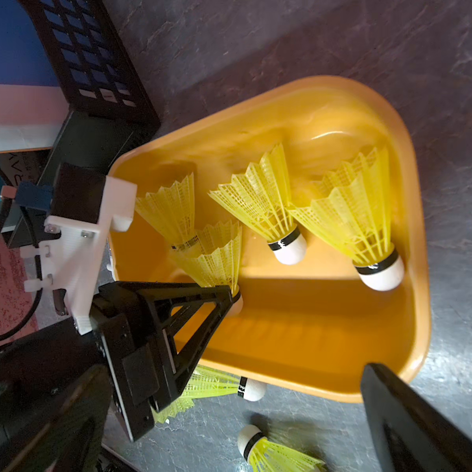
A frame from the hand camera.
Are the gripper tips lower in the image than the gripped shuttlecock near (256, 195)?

yes

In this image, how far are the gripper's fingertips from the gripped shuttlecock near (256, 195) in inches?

4.3 inches

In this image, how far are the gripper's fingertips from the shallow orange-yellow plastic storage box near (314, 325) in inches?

5.2 inches

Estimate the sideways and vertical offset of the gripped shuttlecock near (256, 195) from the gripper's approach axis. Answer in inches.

right 0.5 inches and up 1.1 inches

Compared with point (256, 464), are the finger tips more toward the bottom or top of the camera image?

top

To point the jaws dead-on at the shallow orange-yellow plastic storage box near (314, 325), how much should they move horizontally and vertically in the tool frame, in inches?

right 2.4 inches and down 2.7 inches

